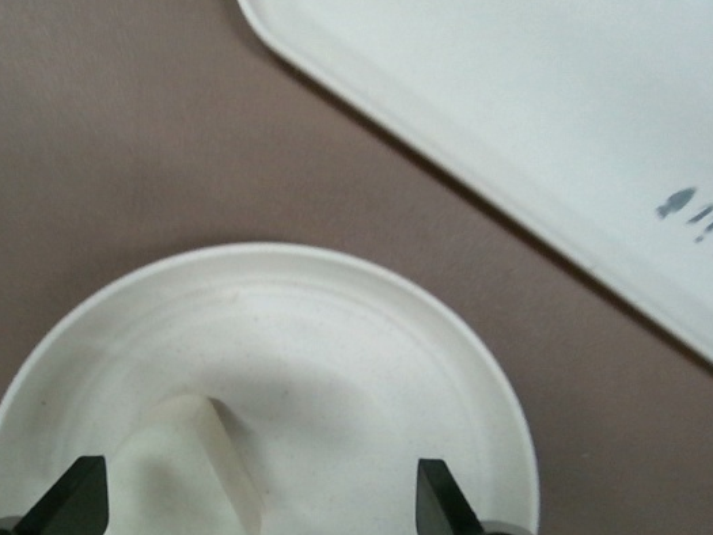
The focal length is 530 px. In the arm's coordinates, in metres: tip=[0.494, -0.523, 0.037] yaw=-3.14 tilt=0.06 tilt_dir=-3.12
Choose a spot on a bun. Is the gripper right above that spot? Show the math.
Bun: at (196, 494)
Where the gripper would land: (261, 444)
Gap right in the picture ≈ -0.020 m
Gap up in the picture ≈ -0.001 m
Picture right, in the arm's axes = (cos(yaw), sin(yaw)) = (cos(-3.14), sin(-3.14)) = (-1.000, -0.002)
Picture up, in the arm's axes = (-sin(yaw), cos(yaw)) = (0.002, -1.000)
Move = gap right · picture right + gap up · picture up = -0.020 · (-1.000, -0.002) + (-0.001) · (0.002, -1.000) = (0.020, 0.001) m
Target = tip + move = (0.494, -0.523) + (0.020, 0.001) = (0.514, -0.522) m
Distance to move = √(0.020² + 0.001²) = 0.02002 m
Lined up (within 0.02 m)? 0.02002 ≥ 0.02, so no
